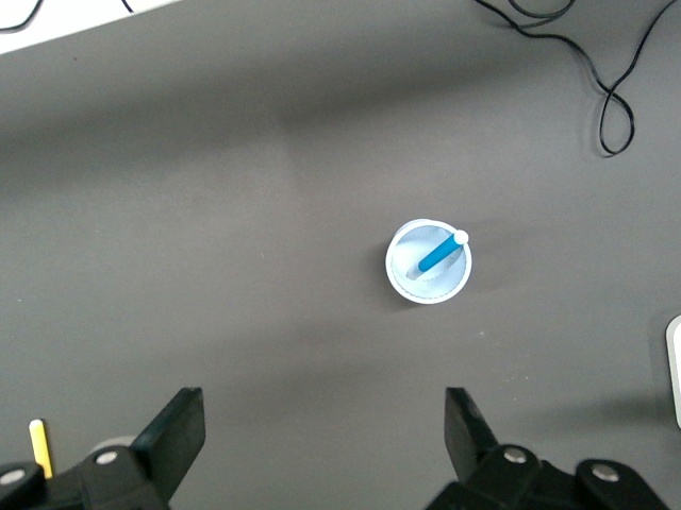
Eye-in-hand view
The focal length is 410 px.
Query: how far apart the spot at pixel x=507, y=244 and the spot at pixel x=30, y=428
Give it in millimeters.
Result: 744 millimeters
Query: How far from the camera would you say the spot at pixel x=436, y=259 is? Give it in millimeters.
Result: Roughly 462 millimeters.
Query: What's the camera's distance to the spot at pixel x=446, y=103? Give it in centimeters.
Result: Roughly 51.4 centimeters.
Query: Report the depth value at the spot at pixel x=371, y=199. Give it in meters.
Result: Looks like 0.537 meters.
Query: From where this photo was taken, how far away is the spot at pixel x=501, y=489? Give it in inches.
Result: 3.5 inches.
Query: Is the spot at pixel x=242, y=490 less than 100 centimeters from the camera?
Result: yes
